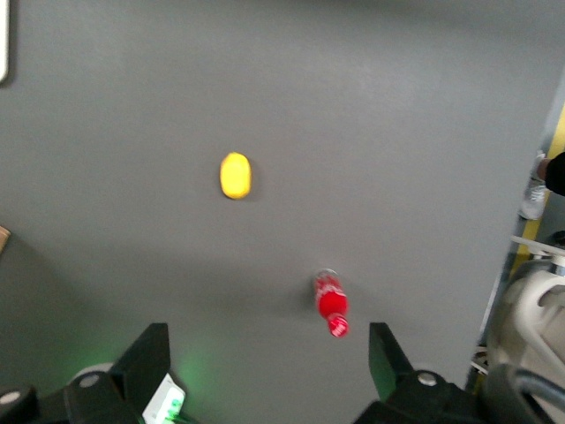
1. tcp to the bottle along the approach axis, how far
38.1 centimetres more.
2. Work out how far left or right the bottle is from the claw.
Best guess: 7.8 centimetres right.
